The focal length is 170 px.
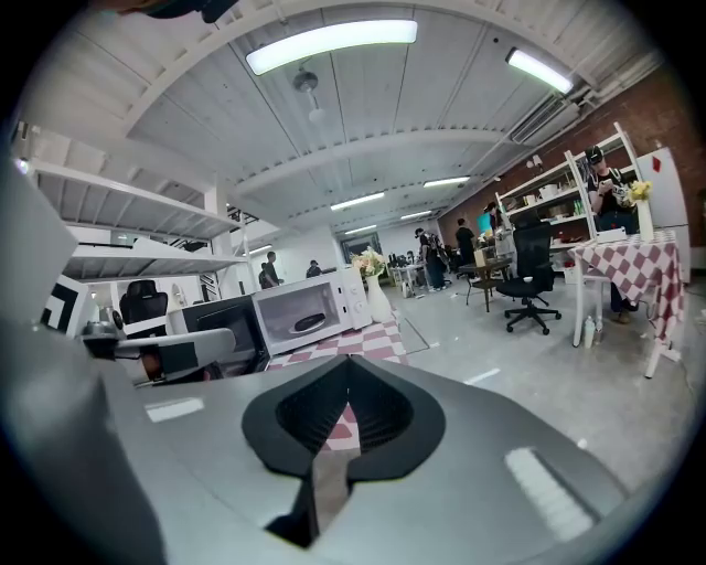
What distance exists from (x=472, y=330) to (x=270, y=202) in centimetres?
414.5

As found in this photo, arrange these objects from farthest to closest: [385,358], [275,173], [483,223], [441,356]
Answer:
[483,223] → [275,173] → [441,356] → [385,358]

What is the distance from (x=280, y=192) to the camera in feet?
9.795

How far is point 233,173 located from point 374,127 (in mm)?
2185

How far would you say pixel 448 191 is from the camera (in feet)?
13.022

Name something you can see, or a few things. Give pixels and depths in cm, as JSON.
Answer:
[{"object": "food", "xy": [310, 322], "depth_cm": 63.5}]

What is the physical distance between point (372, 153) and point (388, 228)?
7.280 feet

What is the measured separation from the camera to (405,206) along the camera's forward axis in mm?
4169

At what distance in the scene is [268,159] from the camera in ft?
6.602

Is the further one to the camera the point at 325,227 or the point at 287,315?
the point at 325,227

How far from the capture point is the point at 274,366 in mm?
475

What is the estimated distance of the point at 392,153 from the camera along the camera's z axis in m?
2.572

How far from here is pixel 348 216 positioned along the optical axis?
14.113 feet

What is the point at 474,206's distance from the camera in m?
3.709

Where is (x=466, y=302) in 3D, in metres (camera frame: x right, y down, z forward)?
(1.921, 0.532, 2.495)

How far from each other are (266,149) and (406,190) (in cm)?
339.9

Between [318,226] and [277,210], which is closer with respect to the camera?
[277,210]

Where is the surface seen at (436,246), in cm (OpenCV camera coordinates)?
(191.6, -57.7, 358.5)
